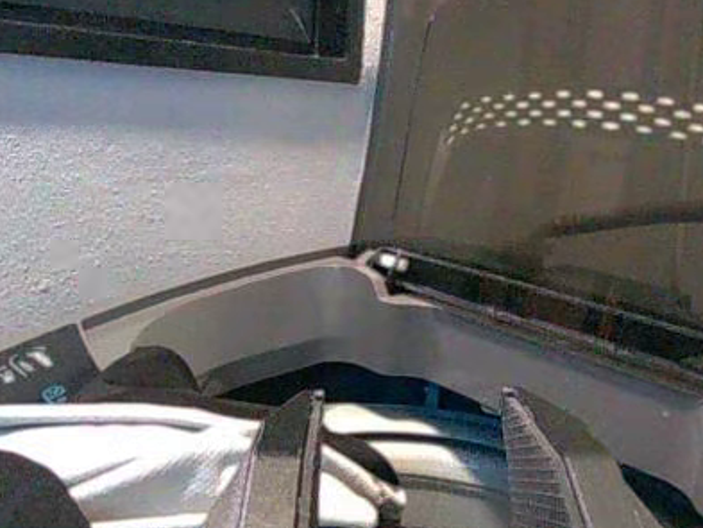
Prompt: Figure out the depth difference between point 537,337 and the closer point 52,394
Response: 123 mm

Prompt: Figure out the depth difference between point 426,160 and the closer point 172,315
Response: 95 mm

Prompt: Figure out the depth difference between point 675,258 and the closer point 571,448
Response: 382 mm

